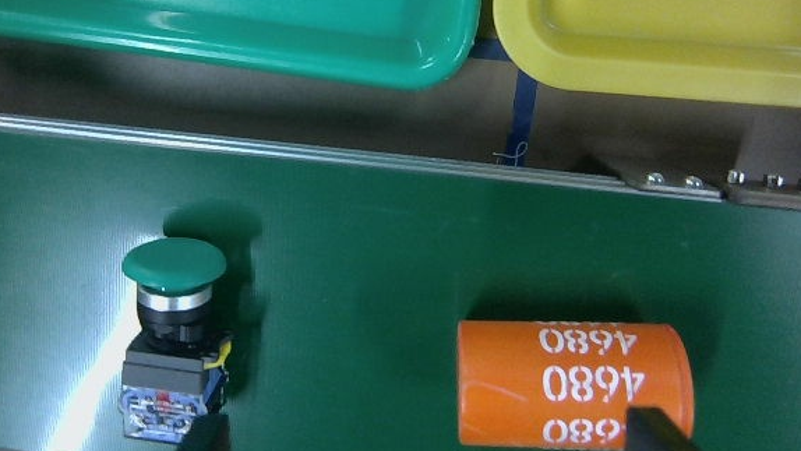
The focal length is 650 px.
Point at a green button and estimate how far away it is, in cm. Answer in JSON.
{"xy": [172, 267], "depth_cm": 24.3}
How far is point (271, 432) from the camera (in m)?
0.283
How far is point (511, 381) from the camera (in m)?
0.227
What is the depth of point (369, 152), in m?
0.266
